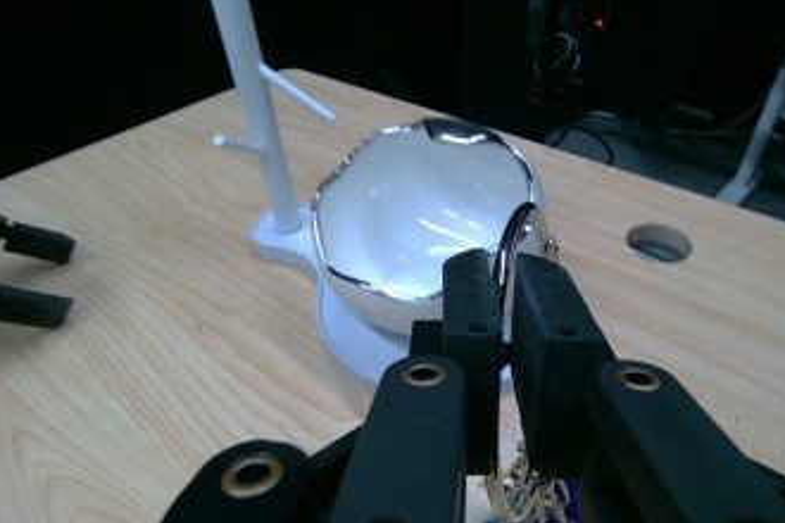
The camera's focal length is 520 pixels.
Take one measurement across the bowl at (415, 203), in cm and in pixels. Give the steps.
Real size ~ 12.2 cm
Edges: (341, 293), (489, 132)
Size in the image = sqrt((489 - 341)**2 + (293 - 132)**2) = 219 px
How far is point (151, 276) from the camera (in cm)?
38.8
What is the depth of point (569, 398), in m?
0.077
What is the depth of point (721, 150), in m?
1.773
